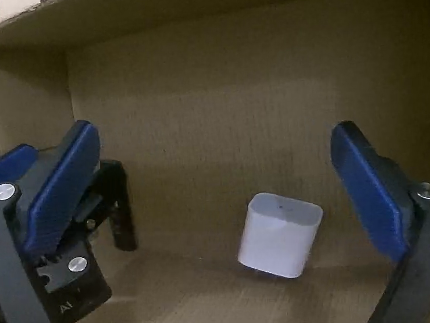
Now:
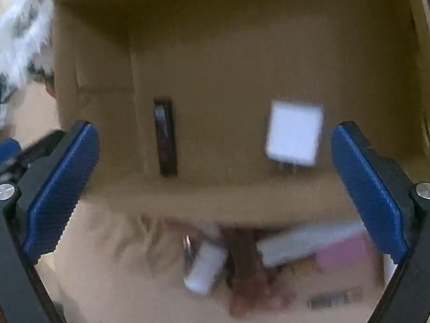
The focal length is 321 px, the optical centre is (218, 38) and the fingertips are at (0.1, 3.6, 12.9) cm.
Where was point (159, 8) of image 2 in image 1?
[101, 41]
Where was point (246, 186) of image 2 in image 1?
[224, 273]
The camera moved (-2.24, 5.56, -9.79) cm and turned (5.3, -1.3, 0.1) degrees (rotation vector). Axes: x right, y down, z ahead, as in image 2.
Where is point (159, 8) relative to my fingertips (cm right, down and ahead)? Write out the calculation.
Match in image 1: (101, 41)
Lens distortion: small
Without the rotation = (101, 41) rotated by (-5.3, 1.3, -0.1) degrees = (109, 71)
Shift in y = 71 − 8 = 63 px
Pixels from centre = 71 − 38 = 33 px
Depth = (focal length × move down − pixels from centre × move ahead) ÷ shift = (321 × 5.56 − 33 × (-9.79)) ÷ 63 = (1784.76 − (-323.07)) ÷ 63 = 2107.83 ÷ 63 = 33.5 cm
Right of the camera = (x − centre x) × depth ÷ focal length = (159 − 218) × 33.5 ÷ 321 = -6.2 cm
Down from the camera = (y − centre y) × depth ÷ focal length = (8 − 38) × 33.5 ÷ 321 = -3.1 cm
From the fingertips = (right, down, depth) − fingertips = (-6.2, -3.1, 33.5) − (0.1, 3.6, 12.9) = (-6.3, -6.7, 20.6) cm
If I closed now, would that point be between the fingertips? no
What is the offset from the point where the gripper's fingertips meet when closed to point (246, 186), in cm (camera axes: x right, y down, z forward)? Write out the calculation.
Match in image 1: (224, 273)
Lens distortion: too large to triangulate
Estimated depth ≈ 23.3 cm
Right of the camera ≈ 2.2 cm
Down from the camera ≈ 11.7 cm
From the fingertips = (right, down, depth) − fingertips = (2.2, 11.7, 23.3) − (0.1, 3.6, 12.9) = (2.1, 8.1, 10.4) cm
If I closed now, would that point be between the fingertips? no
